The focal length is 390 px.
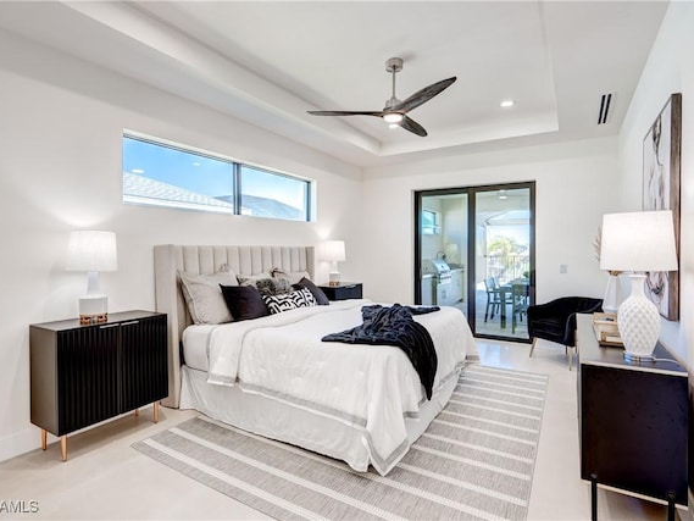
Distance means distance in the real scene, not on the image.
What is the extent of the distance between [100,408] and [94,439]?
327 millimetres

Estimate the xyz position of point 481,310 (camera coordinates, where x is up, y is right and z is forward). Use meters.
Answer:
(-0.77, 2.06, 5.96)

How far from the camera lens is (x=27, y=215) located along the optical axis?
2.67 metres

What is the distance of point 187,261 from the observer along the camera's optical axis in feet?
11.7

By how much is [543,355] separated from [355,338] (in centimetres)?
345

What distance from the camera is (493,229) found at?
580cm

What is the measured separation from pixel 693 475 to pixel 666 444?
0.24m

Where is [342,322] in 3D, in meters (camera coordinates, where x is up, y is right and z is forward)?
(-0.53, -0.04, 3.30)

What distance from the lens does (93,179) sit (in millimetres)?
3043

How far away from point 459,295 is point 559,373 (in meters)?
2.11

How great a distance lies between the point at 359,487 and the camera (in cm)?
221

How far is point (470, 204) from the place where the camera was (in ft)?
19.4

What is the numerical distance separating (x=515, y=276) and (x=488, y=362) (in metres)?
1.64

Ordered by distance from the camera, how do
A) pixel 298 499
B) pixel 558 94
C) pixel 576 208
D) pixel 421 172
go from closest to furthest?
1. pixel 298 499
2. pixel 558 94
3. pixel 576 208
4. pixel 421 172

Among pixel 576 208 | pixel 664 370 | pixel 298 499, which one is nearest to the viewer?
pixel 664 370

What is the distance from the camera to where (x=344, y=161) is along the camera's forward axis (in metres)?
6.22

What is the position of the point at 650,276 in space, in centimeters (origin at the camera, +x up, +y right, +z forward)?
(-10, 199, 255)

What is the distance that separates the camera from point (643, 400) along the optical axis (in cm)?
180

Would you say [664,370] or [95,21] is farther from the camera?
[95,21]

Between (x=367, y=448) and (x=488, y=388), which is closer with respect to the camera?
(x=367, y=448)

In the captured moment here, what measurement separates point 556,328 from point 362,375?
3.22m

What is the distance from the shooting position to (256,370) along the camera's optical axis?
2.79 m
